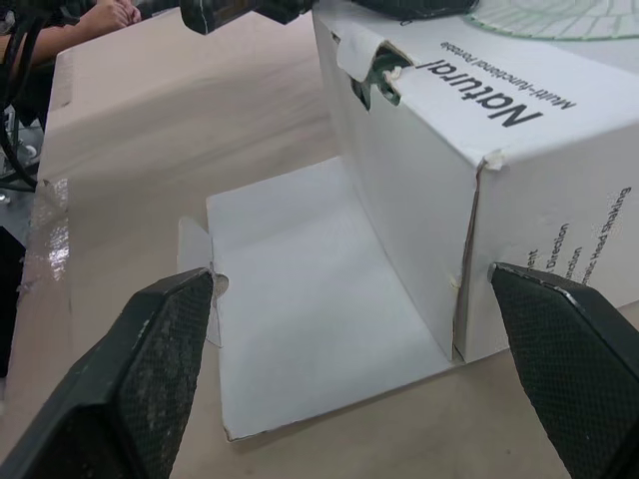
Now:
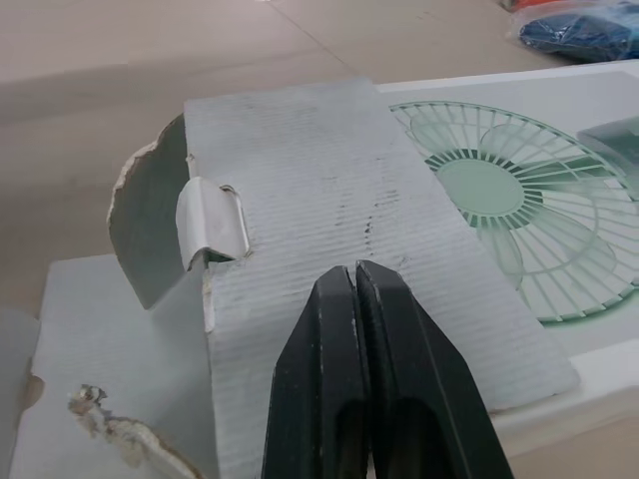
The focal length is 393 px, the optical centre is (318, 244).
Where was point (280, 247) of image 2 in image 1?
[438, 49]
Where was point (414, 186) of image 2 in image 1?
out of view
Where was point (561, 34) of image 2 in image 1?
out of view
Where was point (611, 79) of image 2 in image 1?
out of view
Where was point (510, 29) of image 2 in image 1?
out of view
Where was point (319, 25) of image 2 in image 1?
out of view
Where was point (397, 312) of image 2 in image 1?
on the gripper
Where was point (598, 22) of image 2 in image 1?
out of view
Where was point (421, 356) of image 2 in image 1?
on the gripper
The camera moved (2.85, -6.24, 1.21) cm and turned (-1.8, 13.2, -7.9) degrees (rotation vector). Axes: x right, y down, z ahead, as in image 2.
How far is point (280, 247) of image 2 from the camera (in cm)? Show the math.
Match in image 1: (438, 49)
Lens distortion: small
With the camera's turn undone = (438, 49) rotated by (1.8, -13.2, 7.9) degrees = (370, 55)
Shift in y = 55 − 247 = -192 px
Pixels from centre = 55 − 244 = -189 px
Depth = (focal length × move down − pixels from centre × move ahead) / shift = (393 × (-6.24) − (-189) × 1.21) / (-192) = (-2452.32 − (-228.69)) / (-192) = -2223.63 / (-192) = 11.6 cm
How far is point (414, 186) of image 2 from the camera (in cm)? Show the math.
Match in image 1: out of view, so can't triangulate
Depth by eye ≈ 12.8 cm
